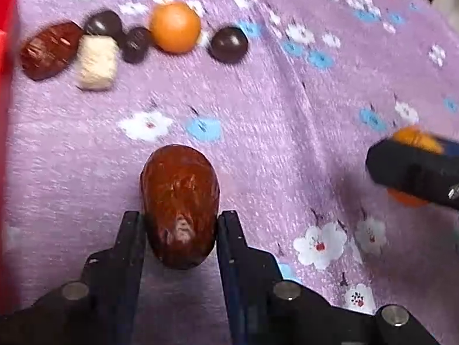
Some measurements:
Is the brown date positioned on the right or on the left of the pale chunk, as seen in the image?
Right
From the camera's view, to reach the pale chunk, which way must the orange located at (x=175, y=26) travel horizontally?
Left
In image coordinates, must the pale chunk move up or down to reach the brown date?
Down
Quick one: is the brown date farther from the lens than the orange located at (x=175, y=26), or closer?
Closer
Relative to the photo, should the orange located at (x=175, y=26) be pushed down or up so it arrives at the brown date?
Down
